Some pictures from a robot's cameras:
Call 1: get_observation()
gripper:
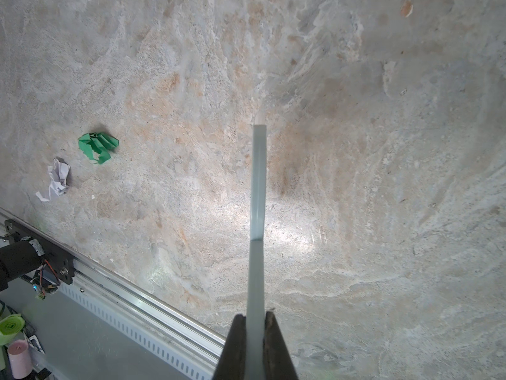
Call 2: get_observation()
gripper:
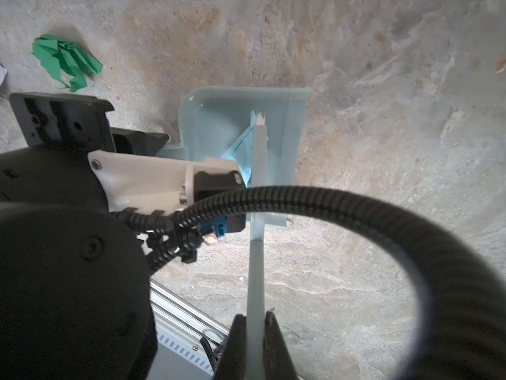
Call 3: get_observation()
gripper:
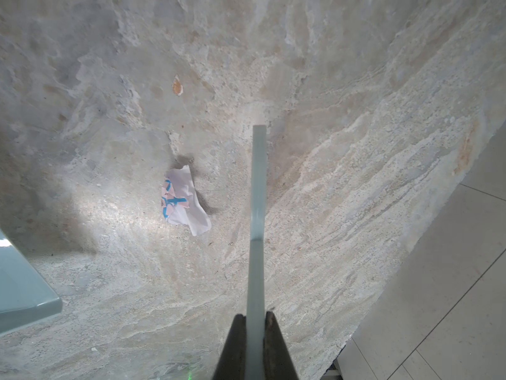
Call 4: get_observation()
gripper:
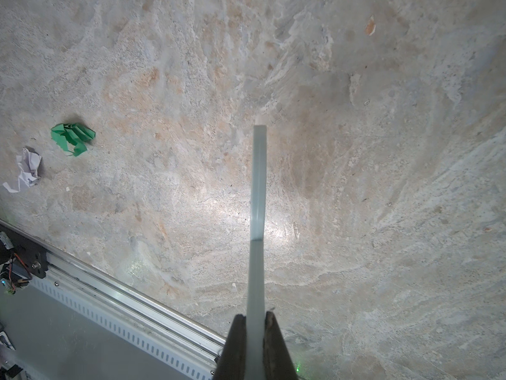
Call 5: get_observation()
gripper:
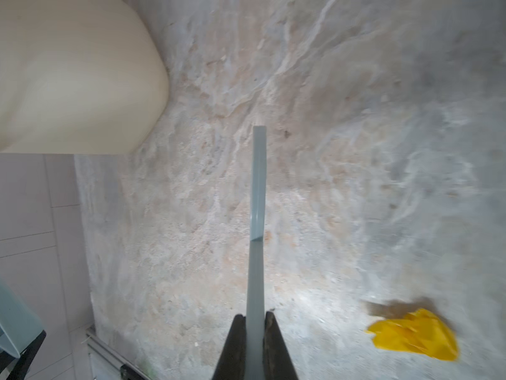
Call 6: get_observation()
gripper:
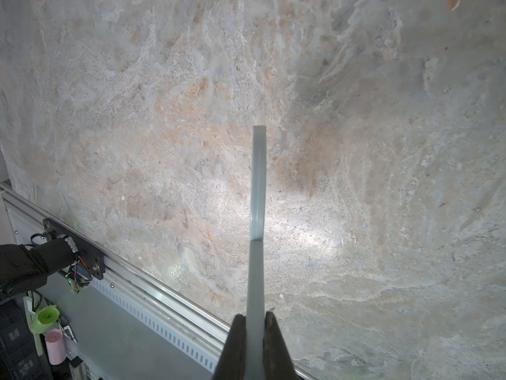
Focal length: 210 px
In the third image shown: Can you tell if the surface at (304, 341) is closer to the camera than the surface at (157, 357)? No.
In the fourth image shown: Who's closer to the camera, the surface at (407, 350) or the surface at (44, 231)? Going with the surface at (407, 350).
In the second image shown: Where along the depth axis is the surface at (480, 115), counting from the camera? 6.9 inches from the camera.
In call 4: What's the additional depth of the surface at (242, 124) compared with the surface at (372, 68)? 1.7 inches farther.
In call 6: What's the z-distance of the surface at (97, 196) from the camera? About 15.6 inches from the camera.
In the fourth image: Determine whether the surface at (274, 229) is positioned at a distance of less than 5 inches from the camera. No.
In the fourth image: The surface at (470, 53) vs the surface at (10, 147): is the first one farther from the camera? No.
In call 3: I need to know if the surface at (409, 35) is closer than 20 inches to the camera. Yes.
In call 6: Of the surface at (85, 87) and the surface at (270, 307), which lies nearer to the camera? the surface at (270, 307)
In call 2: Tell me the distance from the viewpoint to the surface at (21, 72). Roughly 9.5 inches from the viewpoint.
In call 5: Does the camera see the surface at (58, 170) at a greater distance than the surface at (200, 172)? Yes.
